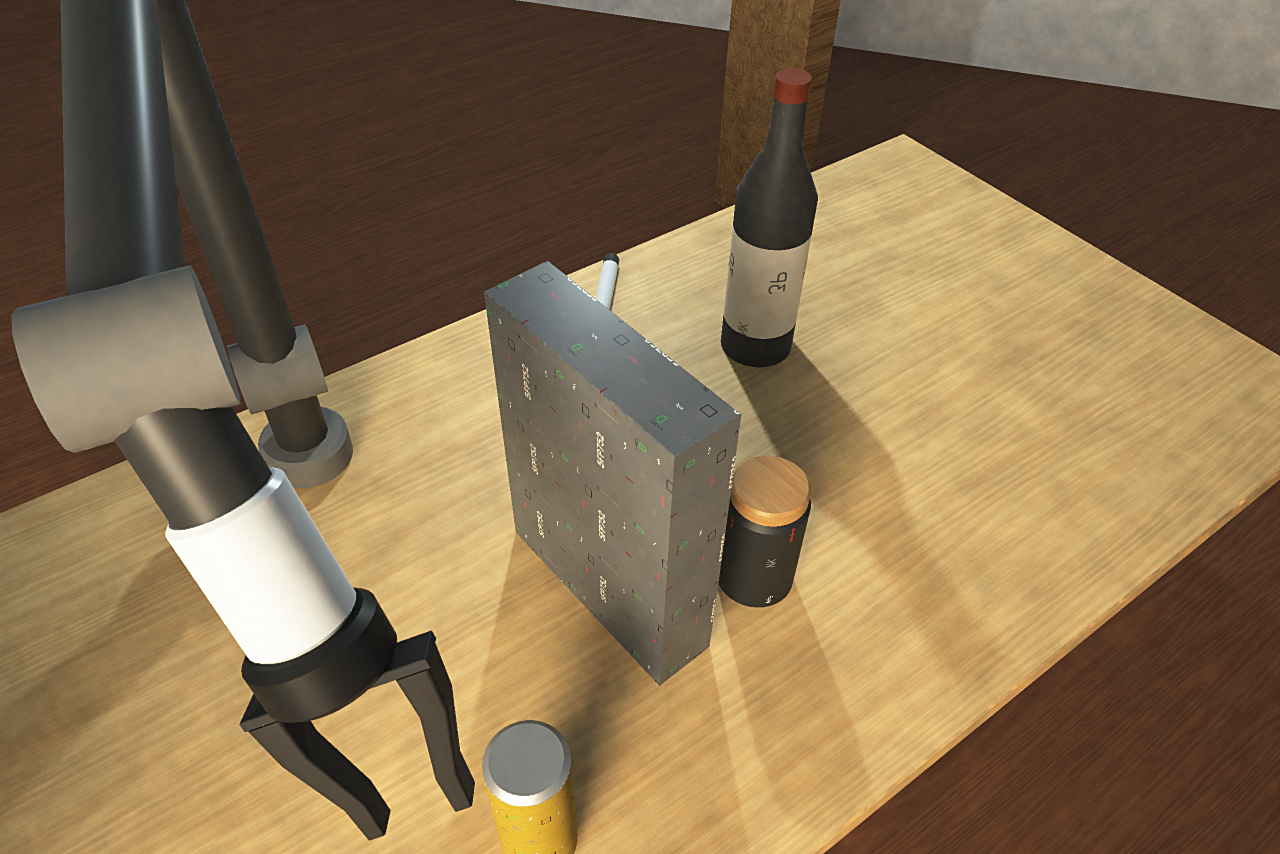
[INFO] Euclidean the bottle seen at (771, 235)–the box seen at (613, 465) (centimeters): 36
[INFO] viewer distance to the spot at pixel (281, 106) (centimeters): 257
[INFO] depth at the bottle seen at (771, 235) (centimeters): 87
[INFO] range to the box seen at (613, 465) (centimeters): 62
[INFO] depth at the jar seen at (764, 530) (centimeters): 72
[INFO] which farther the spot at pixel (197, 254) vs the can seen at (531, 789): spot at pixel (197, 254)
